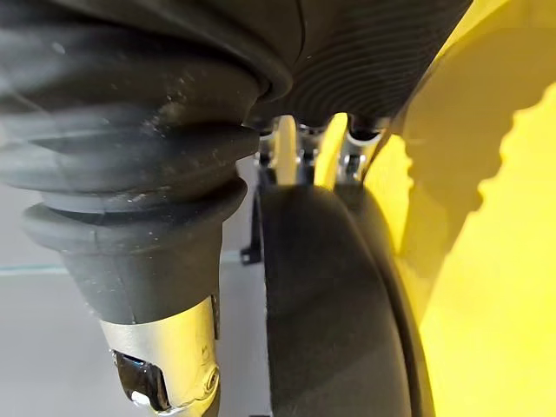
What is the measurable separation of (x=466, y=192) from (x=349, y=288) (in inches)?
2.93

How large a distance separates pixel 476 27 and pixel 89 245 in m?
0.164

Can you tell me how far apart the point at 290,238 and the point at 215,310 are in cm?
4.9

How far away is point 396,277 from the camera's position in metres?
0.114

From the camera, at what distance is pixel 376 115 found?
105mm

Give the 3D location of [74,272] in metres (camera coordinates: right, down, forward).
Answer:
(-0.044, 0.012, 0.058)

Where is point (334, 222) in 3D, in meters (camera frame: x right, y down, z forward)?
(0.028, 0.002, 0.119)

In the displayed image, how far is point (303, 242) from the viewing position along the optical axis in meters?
0.112

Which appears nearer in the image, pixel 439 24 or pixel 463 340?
pixel 439 24

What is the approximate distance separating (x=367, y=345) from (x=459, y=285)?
54 millimetres

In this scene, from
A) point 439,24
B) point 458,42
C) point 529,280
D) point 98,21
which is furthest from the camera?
point 458,42

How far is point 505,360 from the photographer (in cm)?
9.7

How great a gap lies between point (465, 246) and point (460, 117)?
60mm

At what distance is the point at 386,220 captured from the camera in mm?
144

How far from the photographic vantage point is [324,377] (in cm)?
8.3

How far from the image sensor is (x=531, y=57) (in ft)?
0.299

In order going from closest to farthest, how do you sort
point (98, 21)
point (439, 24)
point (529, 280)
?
point (98, 21) → point (439, 24) → point (529, 280)

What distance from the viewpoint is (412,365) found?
0.319 feet

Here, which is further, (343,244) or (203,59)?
(343,244)

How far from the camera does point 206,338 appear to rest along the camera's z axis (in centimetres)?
7.4

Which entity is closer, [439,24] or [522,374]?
[439,24]

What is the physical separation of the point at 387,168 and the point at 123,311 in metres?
0.142

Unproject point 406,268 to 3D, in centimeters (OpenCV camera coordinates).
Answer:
(6.7, 2.5, 13.1)
